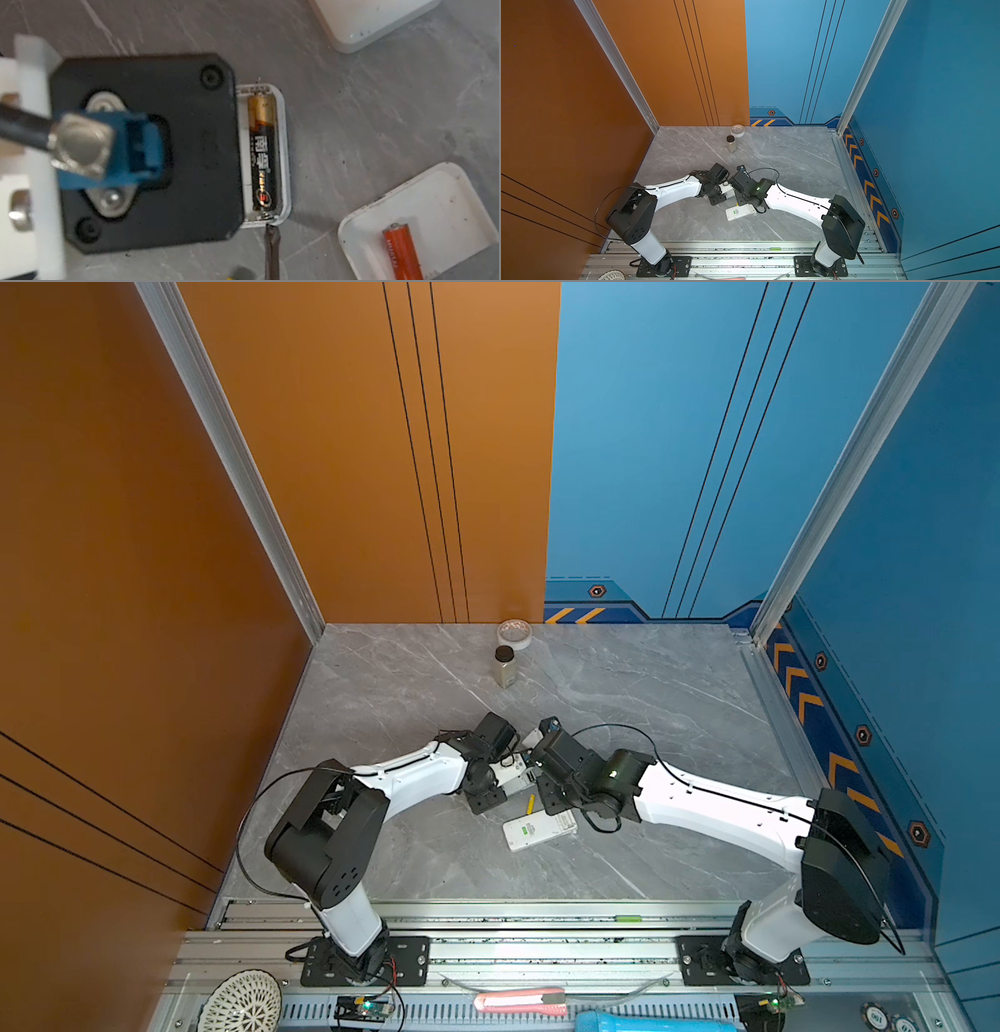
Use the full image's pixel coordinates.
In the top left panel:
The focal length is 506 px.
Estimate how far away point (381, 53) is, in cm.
21.5
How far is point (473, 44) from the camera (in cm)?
21.3
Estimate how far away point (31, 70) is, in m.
0.081
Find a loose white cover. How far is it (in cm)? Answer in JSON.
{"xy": [447, 208], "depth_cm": 20.3}
